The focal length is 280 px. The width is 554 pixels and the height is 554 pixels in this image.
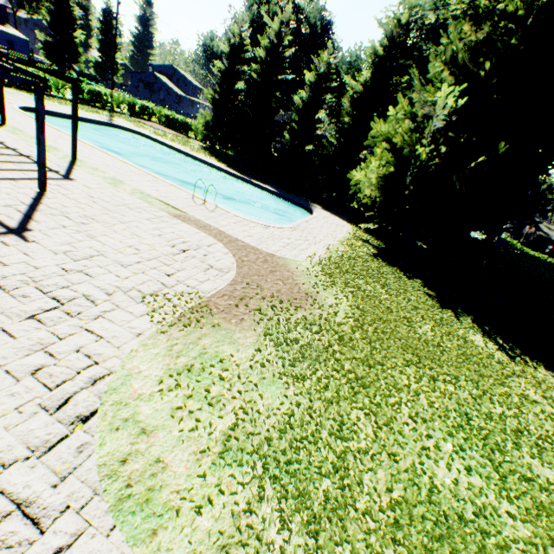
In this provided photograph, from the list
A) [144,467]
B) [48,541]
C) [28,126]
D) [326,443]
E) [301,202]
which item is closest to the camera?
[48,541]

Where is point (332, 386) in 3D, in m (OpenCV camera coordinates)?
(1.15, 2.25, 5.69)

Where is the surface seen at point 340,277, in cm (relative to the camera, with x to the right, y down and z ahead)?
(248, 2, 1078)

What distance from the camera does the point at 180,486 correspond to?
132 inches

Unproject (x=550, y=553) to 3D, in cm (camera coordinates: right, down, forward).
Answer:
(414, 419, 420)

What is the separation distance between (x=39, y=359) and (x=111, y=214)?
618 cm

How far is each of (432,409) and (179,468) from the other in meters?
5.28

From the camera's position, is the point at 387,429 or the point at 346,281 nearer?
the point at 387,429

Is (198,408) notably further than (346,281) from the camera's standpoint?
No

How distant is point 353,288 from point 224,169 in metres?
17.8

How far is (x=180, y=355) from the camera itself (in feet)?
16.6

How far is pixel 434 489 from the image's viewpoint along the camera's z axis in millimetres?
4426

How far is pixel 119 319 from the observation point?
529 centimetres

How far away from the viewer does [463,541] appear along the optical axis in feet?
12.7

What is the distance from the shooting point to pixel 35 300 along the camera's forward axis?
5000 millimetres

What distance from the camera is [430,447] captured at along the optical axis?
17.0ft

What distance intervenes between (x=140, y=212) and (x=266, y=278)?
17.1ft

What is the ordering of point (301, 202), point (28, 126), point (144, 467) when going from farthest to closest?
point (301, 202)
point (28, 126)
point (144, 467)

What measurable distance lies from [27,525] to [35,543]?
0.63 feet

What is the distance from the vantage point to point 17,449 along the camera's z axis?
313cm

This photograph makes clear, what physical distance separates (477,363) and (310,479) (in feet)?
24.3

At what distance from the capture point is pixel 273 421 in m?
4.52

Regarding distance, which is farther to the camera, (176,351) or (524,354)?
(524,354)
